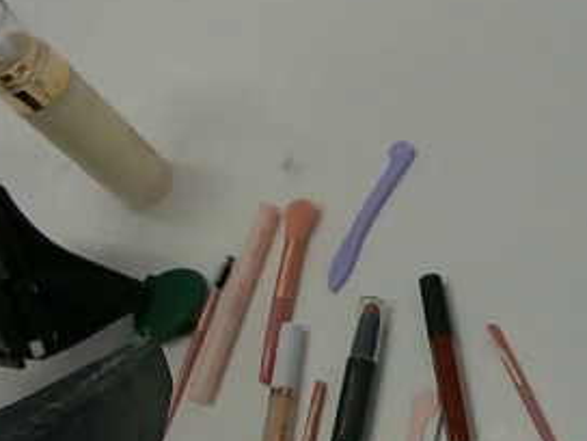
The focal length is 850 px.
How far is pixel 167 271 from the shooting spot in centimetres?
55.4

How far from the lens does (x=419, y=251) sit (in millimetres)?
487

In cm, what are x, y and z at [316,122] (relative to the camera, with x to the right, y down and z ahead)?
(1.6, -6.5, 57.4)

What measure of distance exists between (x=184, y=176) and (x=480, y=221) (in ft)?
0.72

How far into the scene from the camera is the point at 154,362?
5.86 inches

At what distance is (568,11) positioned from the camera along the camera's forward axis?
1.736 ft

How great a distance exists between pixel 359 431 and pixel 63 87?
0.26m

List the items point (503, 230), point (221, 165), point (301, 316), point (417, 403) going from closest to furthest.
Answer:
point (417, 403) < point (503, 230) < point (301, 316) < point (221, 165)

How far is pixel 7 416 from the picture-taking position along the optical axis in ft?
0.36

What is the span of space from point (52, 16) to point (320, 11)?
270 mm

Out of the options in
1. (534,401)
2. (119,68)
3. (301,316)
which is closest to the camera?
(534,401)

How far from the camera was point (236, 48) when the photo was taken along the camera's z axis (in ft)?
2.13

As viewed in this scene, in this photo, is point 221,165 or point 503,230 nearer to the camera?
point 503,230

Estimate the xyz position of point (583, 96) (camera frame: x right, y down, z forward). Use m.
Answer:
(0.173, -0.074, 0.492)

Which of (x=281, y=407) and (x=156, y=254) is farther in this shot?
(x=156, y=254)

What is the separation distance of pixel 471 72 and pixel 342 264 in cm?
15.2

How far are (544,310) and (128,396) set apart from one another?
340mm

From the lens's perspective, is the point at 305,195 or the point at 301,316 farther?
the point at 305,195

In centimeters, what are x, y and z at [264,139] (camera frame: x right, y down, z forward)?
(-1.8, -5.5, 58.8)

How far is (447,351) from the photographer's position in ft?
1.44

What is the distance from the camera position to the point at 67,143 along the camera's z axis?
1.783 feet

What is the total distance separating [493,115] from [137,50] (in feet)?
1.03

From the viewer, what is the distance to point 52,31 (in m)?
0.76
